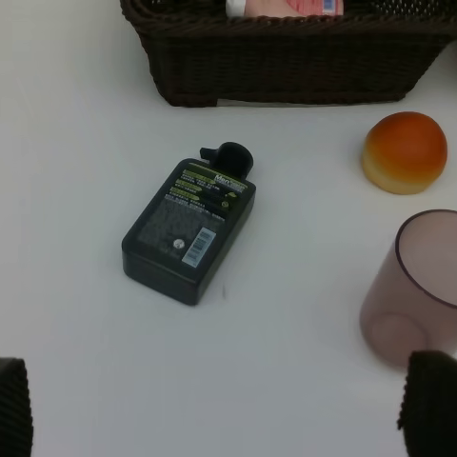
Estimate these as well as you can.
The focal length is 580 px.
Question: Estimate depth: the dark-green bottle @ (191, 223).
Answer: The camera is 0.409 m from the dark-green bottle @ (191, 223).

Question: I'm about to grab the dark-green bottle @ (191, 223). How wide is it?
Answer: The dark-green bottle @ (191, 223): about 0.067 m.

